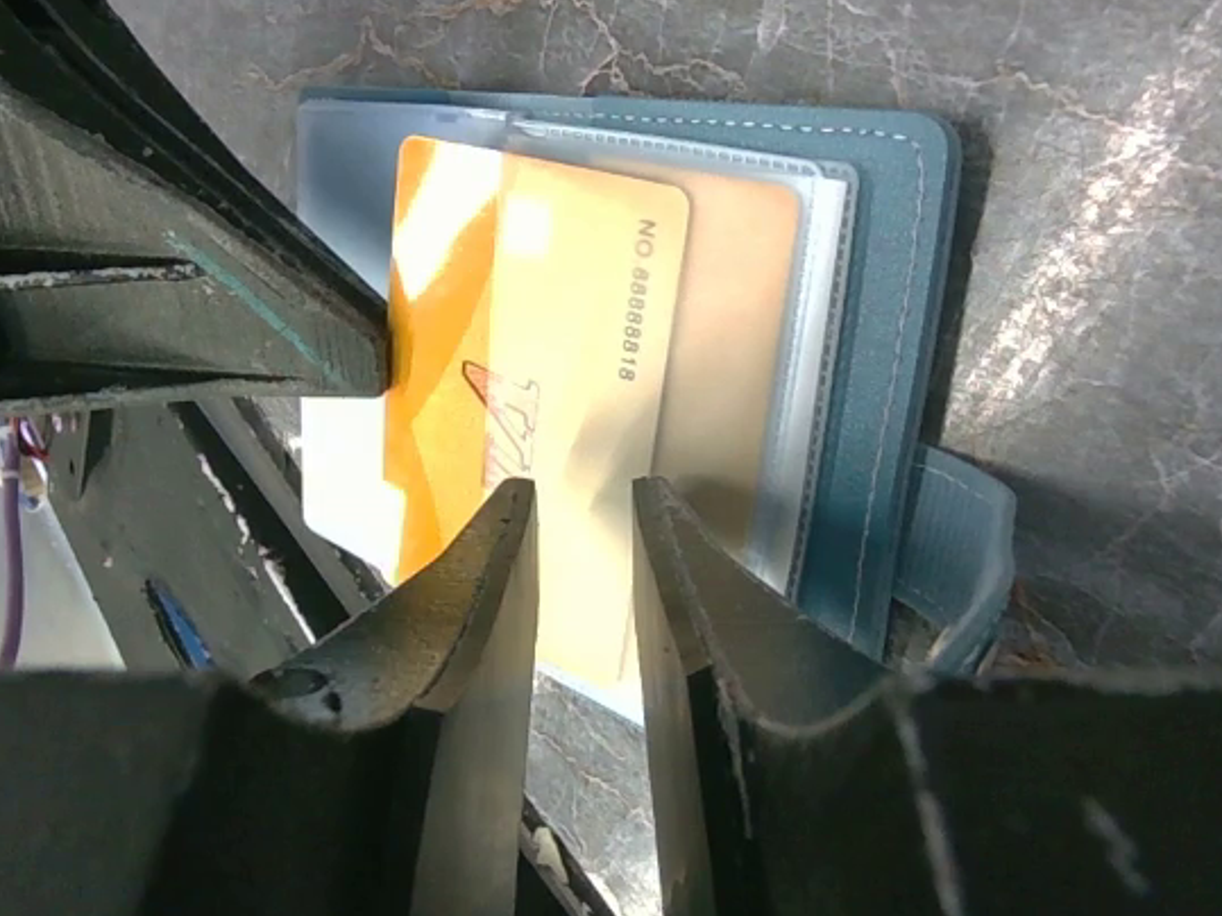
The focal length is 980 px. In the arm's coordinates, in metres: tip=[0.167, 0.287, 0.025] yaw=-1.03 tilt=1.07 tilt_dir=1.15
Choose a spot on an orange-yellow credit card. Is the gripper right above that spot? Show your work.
Orange-yellow credit card: at (536, 243)
Where the gripper would land: (616, 491)
Offset right in the image: about -0.010 m
Offset up in the image: about 0.039 m
Image right, in the arm's axes = (cos(yaw), sin(yaw)) = (cos(-1.03), sin(-1.03)) = (0.515, -0.857)
Image up, in the arm's axes = (-sin(yaw), cos(yaw)) = (0.857, 0.515)
Move = offset right * image right + offset up * image up = -0.010 * (0.515, -0.857) + 0.039 * (0.857, 0.515) = (0.028, 0.029) m
Goal = tip + move = (0.167, 0.287) + (0.028, 0.029) = (0.195, 0.316) m
Distance to move = sqrt(0.028^2 + 0.029^2) = 0.040 m
Lined up (within 0.02 m)? 0.040 >= 0.02, so no
